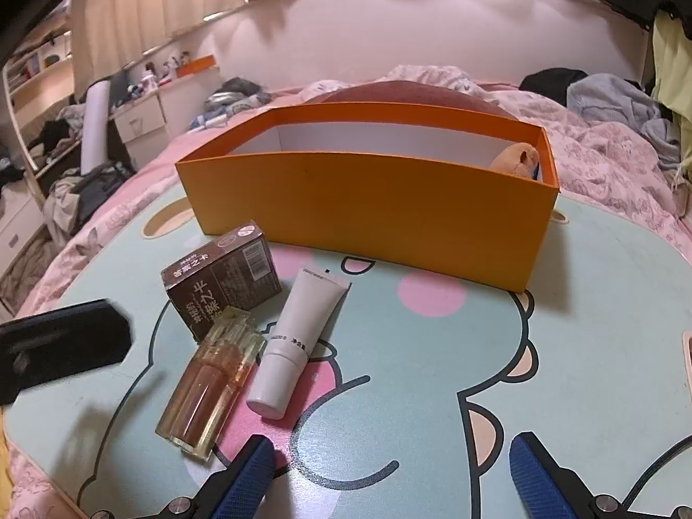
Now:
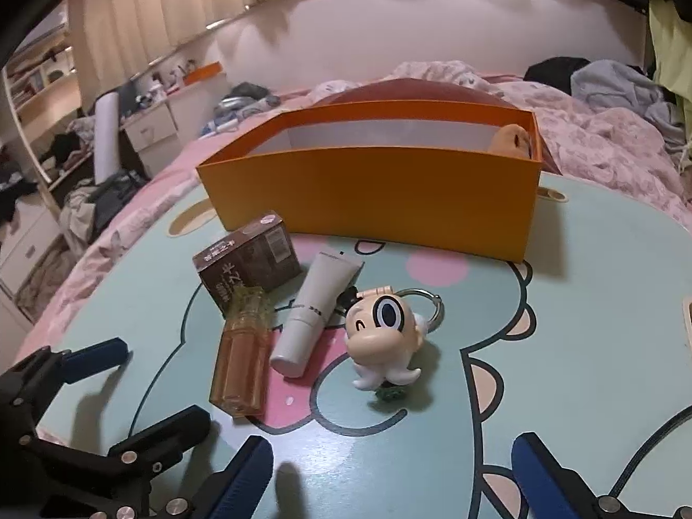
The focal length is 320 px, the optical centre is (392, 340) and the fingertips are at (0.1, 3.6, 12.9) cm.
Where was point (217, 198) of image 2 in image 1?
[195, 199]
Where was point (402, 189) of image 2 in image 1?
[398, 202]
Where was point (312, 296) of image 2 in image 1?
[294, 324]
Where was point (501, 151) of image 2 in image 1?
[506, 168]
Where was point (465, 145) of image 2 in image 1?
[466, 158]
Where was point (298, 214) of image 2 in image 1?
[282, 223]
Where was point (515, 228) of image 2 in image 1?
[522, 255]
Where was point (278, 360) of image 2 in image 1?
[255, 402]
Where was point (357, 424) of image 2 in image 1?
[343, 476]
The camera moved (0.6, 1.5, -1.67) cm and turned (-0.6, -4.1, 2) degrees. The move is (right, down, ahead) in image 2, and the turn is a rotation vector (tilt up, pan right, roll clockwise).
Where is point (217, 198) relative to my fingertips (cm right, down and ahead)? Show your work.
Match in image 1: (195, 199)
Lens distortion: too large to triangulate
Depth by eye ~ 20.2 cm
Right of the camera ~ -13.5 cm
Down from the camera ~ -10.9 cm
Offset = (right, down, depth) - fingertips = (-13.5, -10.9, 20.2) - (0.1, 3.6, 12.9) = (-13.6, -14.5, 7.3) cm
Between the fingers? no
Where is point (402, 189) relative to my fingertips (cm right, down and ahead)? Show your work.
Match in image 1: (398, 202)
Lens distortion: small
Without the rotation = (398, 202) rotated by (0.6, 4.1, -2) degrees = (416, 197)
Shift in x = 416 - 402 = 14 px
Pixels from centre = 416 - 392 = 24 px
Depth = (focal length * move right - pixels from centre * move ahead) / shift = (320 * 0.6 - 24 * (-1.67)) / 14 = (192 - (-40.08)) / 14 = 232.08 / 14 = 16.6 cm
Right of the camera ~ 0.5 cm
Down from the camera ~ -8.5 cm
Offset = (right, down, depth) - fingertips = (0.5, -8.5, 16.6) - (0.1, 3.6, 12.9) = (0.4, -12.1, 3.7) cm
Between the fingers? no
